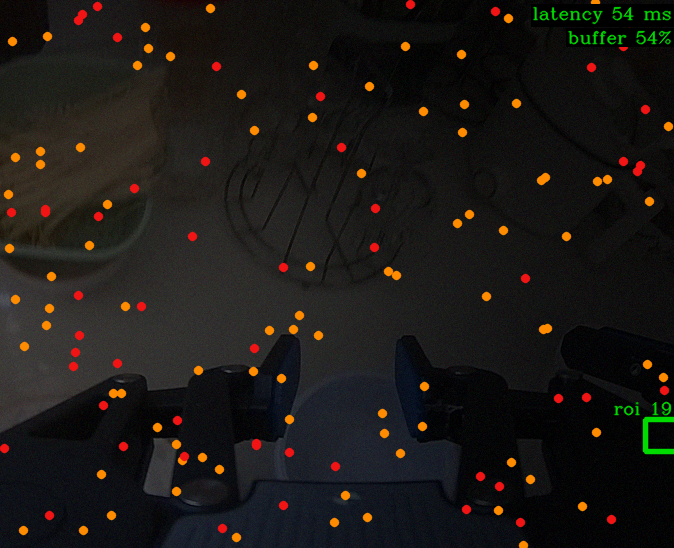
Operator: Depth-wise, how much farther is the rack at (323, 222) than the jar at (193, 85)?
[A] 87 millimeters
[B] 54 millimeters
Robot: A
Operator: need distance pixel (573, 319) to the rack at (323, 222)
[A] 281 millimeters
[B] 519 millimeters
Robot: A
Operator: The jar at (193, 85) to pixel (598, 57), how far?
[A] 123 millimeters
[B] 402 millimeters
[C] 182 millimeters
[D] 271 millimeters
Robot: B
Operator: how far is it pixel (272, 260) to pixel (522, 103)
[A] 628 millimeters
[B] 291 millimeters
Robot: B
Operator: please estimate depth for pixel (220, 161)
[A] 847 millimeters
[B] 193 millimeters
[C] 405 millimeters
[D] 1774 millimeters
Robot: C
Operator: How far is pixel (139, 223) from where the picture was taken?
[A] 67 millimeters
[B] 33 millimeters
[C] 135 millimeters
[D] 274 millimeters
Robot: D
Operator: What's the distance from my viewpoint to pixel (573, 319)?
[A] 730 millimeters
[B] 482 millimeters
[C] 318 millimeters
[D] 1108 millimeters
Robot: B
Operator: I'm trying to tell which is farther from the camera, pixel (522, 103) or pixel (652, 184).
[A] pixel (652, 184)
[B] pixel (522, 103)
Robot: A
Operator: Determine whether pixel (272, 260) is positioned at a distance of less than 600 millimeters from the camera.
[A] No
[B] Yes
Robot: B
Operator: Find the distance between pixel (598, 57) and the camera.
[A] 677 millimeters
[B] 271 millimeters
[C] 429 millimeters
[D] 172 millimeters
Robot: C
